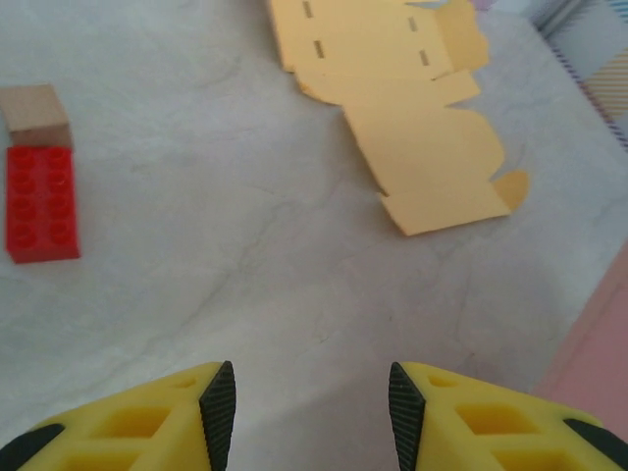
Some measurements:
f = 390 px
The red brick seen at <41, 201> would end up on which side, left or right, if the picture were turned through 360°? left
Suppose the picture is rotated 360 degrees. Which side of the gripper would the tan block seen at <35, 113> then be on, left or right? left
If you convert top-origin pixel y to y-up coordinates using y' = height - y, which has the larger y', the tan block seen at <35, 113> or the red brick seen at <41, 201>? the tan block
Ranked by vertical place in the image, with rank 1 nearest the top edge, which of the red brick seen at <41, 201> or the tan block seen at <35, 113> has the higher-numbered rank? the red brick
